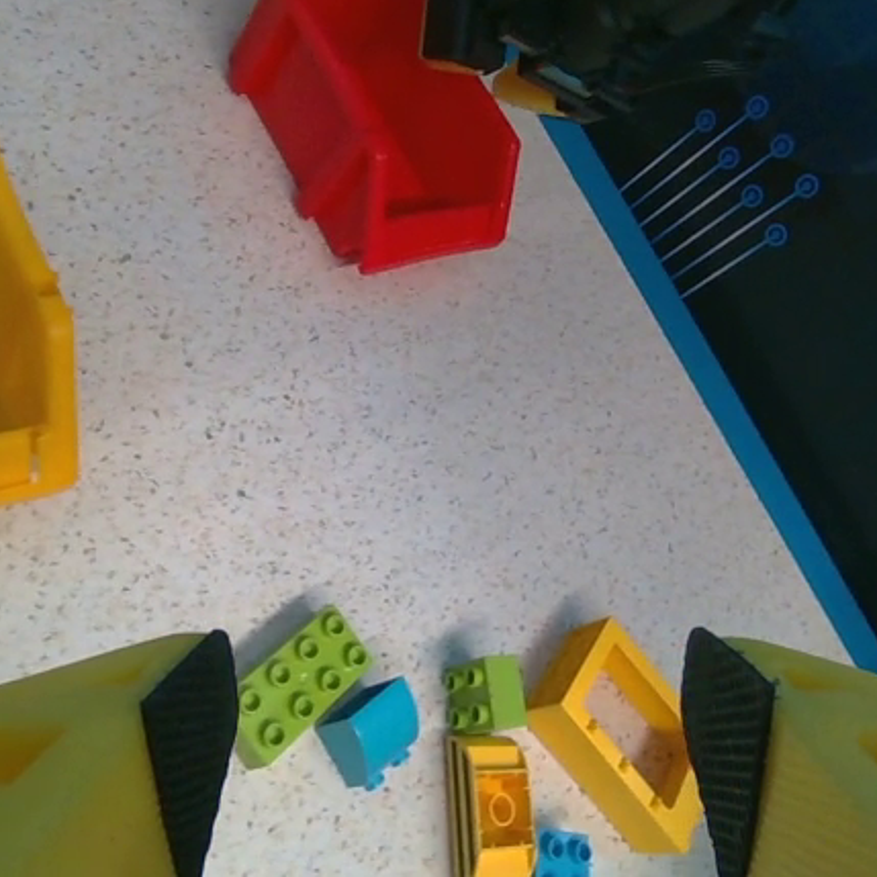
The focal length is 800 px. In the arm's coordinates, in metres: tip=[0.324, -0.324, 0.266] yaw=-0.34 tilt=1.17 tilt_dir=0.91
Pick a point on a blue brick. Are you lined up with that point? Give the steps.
Blue brick: at (371, 730)
Going straight down, the gripper lands at: (21, 826)
Gap right in the picture ≈ 0.114 m
Gap up in the picture ≈ 0.039 m
Picture right, in the arm's axes = (cos(yaw), sin(yaw)) = (cos(-0.34), sin(-0.34)) = (0.943, -0.333)
Picture up, in the arm's axes = (-sin(yaw), cos(yaw)) = (0.333, 0.943)
Move = gap right × picture right + gap up × picture up = 0.114 × (0.943, -0.333) + 0.039 × (0.333, 0.943) = (0.120, -0.001) m
New position = tip + move = (0.324, -0.324) + (0.120, -0.001) = (0.444, -0.325) m
Length of the move = √(0.120² + (-0.001)²) = 0.120 m
Lined up (within 0.02 m)? 0.120 ≥ 0.02, so no
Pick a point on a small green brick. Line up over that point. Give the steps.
Small green brick: at (485, 689)
Going straight down, the gripper lands at: (21, 826)
Gap right in the picture ≈ 0.172 m
Gap up in the picture ≈ 0.063 m
Picture right, in the arm's axes = (cos(yaw), sin(yaw)) = (cos(-0.34), sin(-0.34)) = (0.943, -0.333)
Picture up, in the arm's axes = (-sin(yaw), cos(yaw)) = (0.333, 0.943)
Move = gap right × picture right + gap up × picture up = 0.172 × (0.943, -0.333) + 0.063 × (0.333, 0.943) = (0.183, 0.002) m
New position = tip + move = (0.324, -0.324) + (0.183, 0.002) = (0.507, -0.322) m
Length of the move = √(0.183² + 0.002²) = 0.183 m
Lined up already (within 0.02 m)? 0.183 ≥ 0.02, so no
